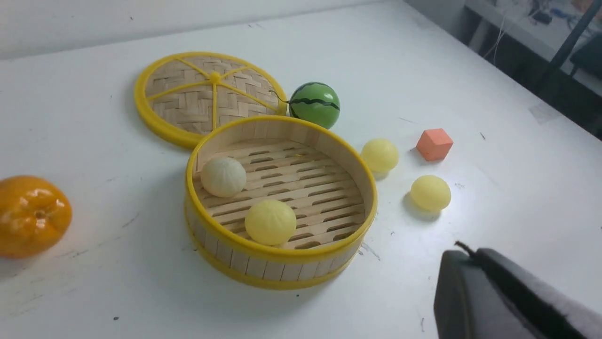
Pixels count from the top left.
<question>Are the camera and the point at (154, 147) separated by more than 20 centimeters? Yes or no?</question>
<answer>Yes</answer>
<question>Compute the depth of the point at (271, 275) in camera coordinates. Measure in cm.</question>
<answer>42.8</answer>
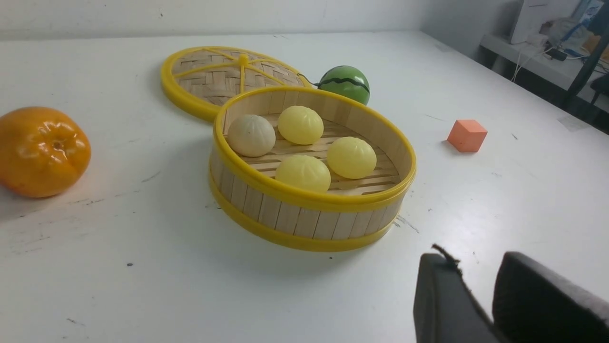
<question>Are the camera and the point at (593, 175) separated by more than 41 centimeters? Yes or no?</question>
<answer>Yes</answer>
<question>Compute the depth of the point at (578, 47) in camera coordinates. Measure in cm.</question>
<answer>141.8</answer>
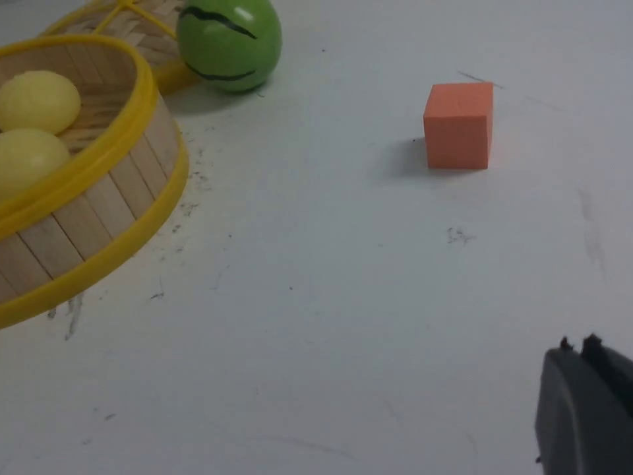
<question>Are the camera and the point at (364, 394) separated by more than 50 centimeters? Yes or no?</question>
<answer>No</answer>
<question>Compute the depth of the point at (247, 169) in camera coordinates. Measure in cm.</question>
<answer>38.7</answer>
